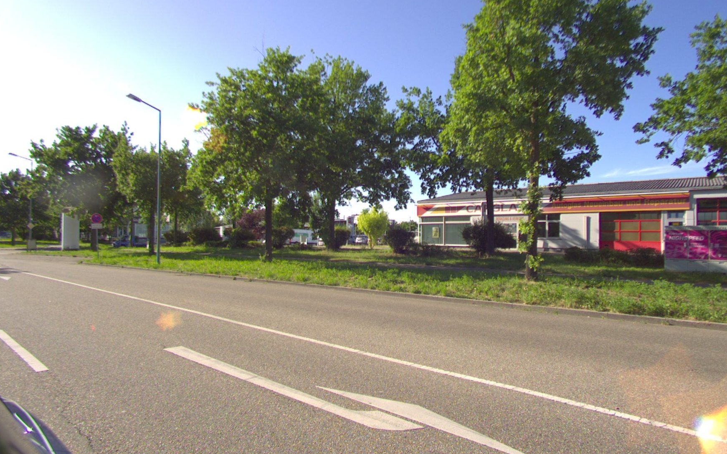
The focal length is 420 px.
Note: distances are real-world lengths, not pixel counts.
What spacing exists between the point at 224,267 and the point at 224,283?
3.86 metres

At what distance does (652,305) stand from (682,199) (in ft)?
70.6

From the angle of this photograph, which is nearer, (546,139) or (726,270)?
(546,139)

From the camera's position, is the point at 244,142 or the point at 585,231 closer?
the point at 244,142

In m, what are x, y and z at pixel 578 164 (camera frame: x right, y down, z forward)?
(9.97, -2.83, 19.08)

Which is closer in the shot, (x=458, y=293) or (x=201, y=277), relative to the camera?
(x=458, y=293)

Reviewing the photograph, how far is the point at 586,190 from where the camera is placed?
29.8 meters

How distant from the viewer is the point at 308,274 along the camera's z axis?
627 inches

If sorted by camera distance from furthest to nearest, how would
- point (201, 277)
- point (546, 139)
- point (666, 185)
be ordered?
point (666, 185)
point (201, 277)
point (546, 139)

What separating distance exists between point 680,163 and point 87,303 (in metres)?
19.4

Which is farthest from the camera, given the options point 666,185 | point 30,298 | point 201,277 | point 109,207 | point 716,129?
point 109,207

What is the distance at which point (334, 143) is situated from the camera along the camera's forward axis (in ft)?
62.6

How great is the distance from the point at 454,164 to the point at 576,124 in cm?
924

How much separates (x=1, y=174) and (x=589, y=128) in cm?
7403

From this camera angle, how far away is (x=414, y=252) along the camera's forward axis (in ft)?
83.2

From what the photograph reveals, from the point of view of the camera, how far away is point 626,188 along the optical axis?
91.0 ft

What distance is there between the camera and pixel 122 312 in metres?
8.55

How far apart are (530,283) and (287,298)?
6.67 meters

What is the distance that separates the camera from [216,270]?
60.4 feet

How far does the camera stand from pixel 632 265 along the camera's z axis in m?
17.4

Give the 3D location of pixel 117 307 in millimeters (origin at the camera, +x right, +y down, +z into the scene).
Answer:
(-5437, 1733, 9338)

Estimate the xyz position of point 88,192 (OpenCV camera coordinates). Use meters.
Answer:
(-21.73, -2.67, 33.34)

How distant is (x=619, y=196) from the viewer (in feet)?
89.3
